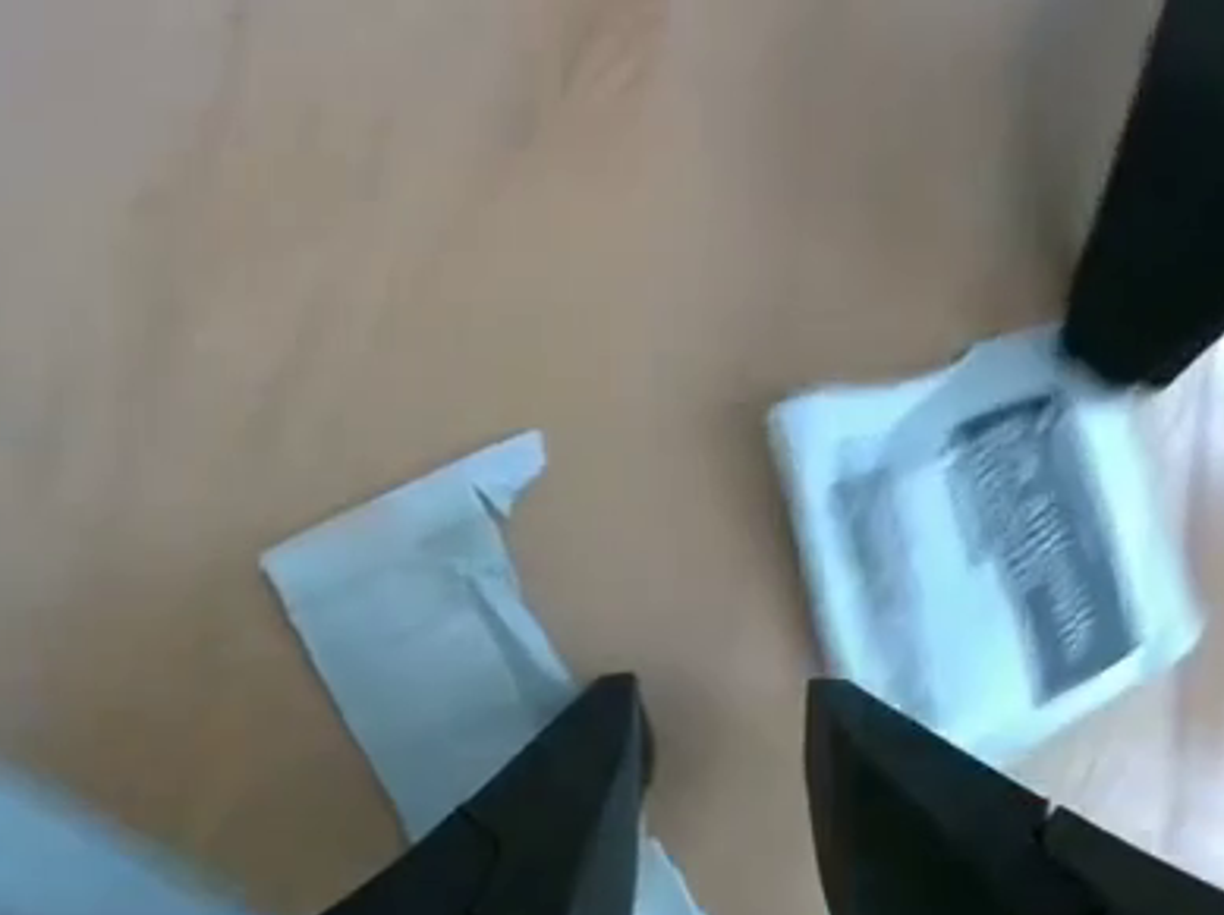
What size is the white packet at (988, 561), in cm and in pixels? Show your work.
Real span ≈ 5.2 cm
Opposite edges: (929, 375), (1045, 737)
Apparent span = √((1045 - 929)² + (737 - 375)²) = 380 px
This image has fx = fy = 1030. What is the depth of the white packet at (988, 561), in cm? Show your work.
Depth = focal length × real span / apparent span = 1030 × 5.2 / 380 = 14.1 cm
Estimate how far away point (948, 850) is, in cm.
7.0
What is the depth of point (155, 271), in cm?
9.1
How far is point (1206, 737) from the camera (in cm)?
15.3
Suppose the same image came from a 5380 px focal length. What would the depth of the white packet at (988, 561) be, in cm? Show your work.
Depth = focal length × real span / apparent span = 5380 × 5.2 / 380 = 73.6 cm
